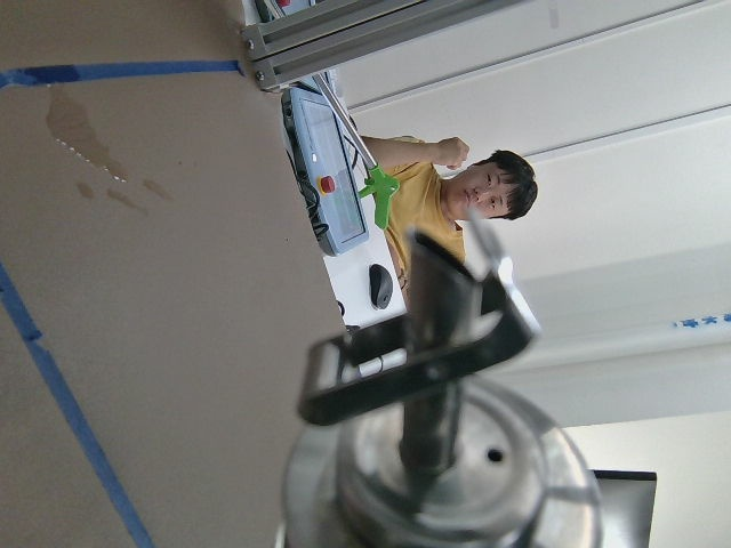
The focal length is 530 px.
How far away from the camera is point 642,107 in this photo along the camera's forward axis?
223.8 cm

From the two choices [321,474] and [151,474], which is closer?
[321,474]

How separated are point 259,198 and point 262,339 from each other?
0.15 m

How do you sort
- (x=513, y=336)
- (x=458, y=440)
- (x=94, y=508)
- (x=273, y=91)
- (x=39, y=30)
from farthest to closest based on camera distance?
(x=273, y=91), (x=39, y=30), (x=94, y=508), (x=458, y=440), (x=513, y=336)

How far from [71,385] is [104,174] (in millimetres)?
137

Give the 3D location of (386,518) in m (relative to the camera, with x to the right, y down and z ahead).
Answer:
(0.006, 0.075, 0.161)

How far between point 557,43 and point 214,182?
2.17 metres

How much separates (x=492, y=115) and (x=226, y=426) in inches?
88.18

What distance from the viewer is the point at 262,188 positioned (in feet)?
1.79

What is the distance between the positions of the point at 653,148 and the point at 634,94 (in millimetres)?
254

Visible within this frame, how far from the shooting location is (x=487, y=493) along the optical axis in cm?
16.6

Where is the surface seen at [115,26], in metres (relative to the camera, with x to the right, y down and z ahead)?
(-0.181, -0.177, 0.379)

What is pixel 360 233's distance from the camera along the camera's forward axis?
1.07 metres

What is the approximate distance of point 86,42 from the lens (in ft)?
1.14

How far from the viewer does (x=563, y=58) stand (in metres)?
2.23

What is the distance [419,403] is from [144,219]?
0.28 m

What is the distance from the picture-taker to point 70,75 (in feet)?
1.08

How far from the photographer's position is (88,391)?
0.30 meters

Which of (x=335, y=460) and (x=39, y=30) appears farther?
(x=39, y=30)

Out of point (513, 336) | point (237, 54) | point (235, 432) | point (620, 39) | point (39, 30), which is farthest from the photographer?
point (620, 39)

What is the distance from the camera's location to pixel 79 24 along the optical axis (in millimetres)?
345

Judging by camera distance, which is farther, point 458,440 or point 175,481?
point 175,481

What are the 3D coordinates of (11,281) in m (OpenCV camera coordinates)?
(-0.179, 0.005, 0.266)
